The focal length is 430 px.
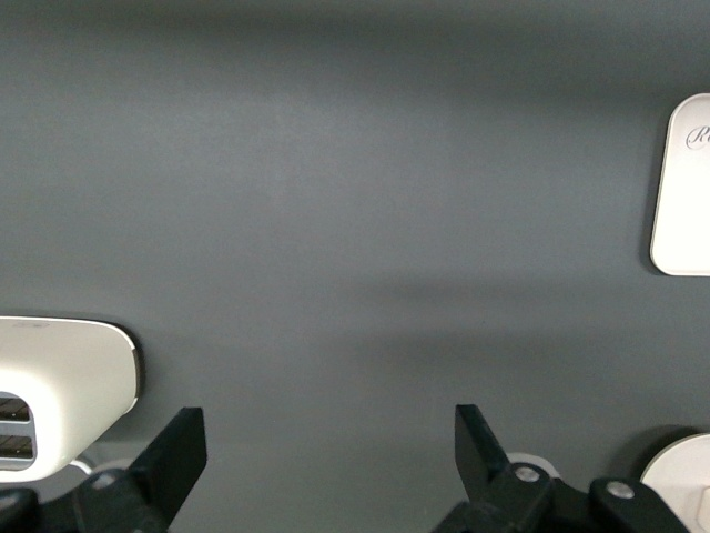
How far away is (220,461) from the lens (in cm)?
61.4

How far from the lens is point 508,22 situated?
50.7 centimetres

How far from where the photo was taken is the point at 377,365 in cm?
58.5

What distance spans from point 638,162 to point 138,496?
24.47 inches

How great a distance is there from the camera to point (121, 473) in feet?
0.361

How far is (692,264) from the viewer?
55.3cm

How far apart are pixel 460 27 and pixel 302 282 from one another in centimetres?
36.7

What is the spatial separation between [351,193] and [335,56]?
165 millimetres

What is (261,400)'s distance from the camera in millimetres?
596

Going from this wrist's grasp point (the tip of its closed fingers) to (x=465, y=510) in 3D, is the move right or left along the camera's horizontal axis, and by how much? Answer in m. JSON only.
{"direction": "right", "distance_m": 0.032}

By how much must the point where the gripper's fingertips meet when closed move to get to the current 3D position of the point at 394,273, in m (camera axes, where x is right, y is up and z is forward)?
(0.057, 0.059, 0.398)

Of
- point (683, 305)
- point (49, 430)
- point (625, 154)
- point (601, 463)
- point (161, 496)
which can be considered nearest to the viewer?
point (161, 496)

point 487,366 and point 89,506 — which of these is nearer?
point 89,506

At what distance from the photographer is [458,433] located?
14.2 cm

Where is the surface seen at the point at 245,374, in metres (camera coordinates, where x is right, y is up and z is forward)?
(-0.155, -0.142, 0.590)

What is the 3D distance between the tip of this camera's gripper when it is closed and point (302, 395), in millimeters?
449

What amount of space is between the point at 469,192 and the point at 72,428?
524mm

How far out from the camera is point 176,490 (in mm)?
130

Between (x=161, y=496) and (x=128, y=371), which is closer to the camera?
(x=161, y=496)

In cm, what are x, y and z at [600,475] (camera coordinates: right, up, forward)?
(34.9, -29.4, 61.3)

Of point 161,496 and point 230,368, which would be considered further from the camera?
point 230,368

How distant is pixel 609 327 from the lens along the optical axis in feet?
1.879

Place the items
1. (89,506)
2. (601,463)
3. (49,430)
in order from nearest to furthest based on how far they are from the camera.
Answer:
1. (89,506)
2. (49,430)
3. (601,463)

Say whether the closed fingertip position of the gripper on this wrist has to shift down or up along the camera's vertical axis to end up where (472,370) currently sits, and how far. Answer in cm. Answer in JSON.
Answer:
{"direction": "down", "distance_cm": 7.3}

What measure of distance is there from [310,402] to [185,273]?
0.242m

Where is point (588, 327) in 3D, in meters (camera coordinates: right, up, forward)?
(0.308, -0.075, 0.573)

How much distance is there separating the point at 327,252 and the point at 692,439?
0.560 metres
